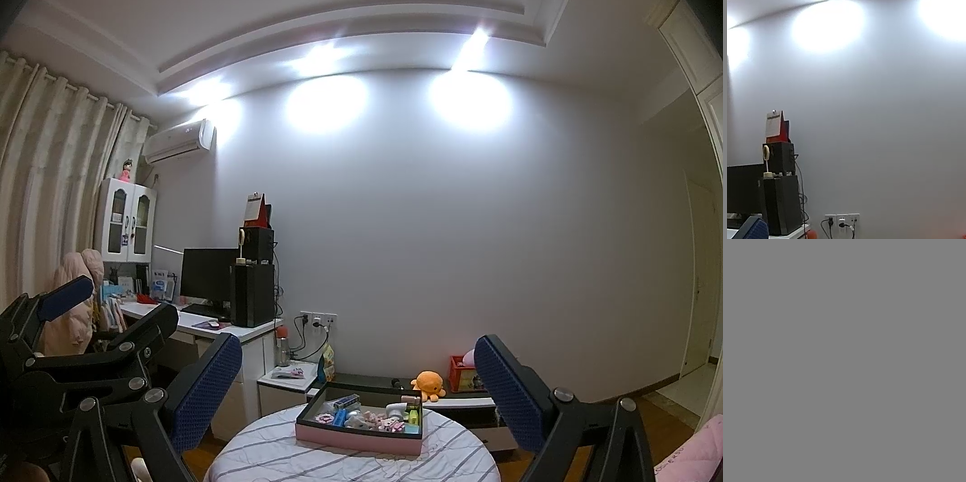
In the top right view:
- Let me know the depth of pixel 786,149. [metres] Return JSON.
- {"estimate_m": 1.579}
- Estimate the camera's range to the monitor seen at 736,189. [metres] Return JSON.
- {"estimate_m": 1.644}
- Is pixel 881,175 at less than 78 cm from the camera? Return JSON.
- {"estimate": false}
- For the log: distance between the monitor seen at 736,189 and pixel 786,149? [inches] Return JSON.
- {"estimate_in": 20.9}
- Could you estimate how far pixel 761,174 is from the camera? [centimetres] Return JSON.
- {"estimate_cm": 162.7}
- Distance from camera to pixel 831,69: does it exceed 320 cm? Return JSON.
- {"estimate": false}
